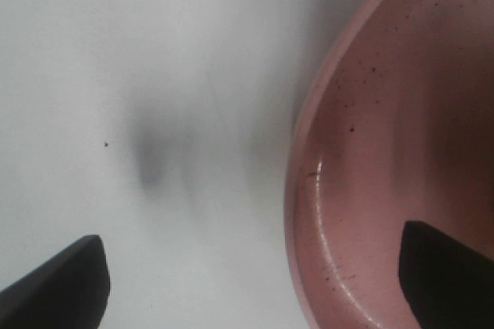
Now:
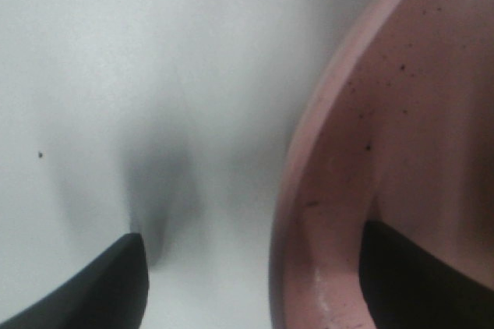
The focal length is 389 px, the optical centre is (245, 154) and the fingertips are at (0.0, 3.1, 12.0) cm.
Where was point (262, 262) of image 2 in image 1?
[279, 221]
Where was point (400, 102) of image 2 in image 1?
[373, 95]
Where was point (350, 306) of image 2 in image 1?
[344, 260]
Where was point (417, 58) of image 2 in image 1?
[383, 63]
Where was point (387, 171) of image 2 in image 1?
[368, 147]
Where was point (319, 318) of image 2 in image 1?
[322, 269]
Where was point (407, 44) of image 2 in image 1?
[376, 53]
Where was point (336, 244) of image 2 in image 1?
[332, 206]
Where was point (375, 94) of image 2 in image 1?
[355, 90]
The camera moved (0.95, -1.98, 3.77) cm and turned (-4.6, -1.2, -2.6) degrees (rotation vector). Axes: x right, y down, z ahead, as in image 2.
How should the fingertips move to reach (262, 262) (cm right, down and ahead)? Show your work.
In image 1: (279, 221)
Lens distortion: small
Corrected for the turn = (279, 221) rotated by (4.6, 1.2, 2.6) degrees = (284, 191)
Parallax in y = 191 − 262 = -71 px
Pixels from centre = 191 − 154 = 37 px
Depth = (focal length × move down − pixels from centre × move ahead) / parallax = (389 × (-1.98) − 37 × 3.77) / (-71) = (-770.22 − 139.49) / (-71) = -909.71 / (-71) = 12.8 cm
Right of the camera = (x − centre x) × depth / focal length = (262 − 245) × 12.8 / 389 = 0.6 cm
Down from the camera = (y − centre y) × depth / focal length = (262 − 154) × 12.8 / 389 = 3.6 cm
Offset = (right, down, depth) − fingertips = (0.6, 3.6, 12.8) − (0.0, 3.1, 12.0) = (0.6, 0.5, 0.8) cm
Between the fingers? maybe
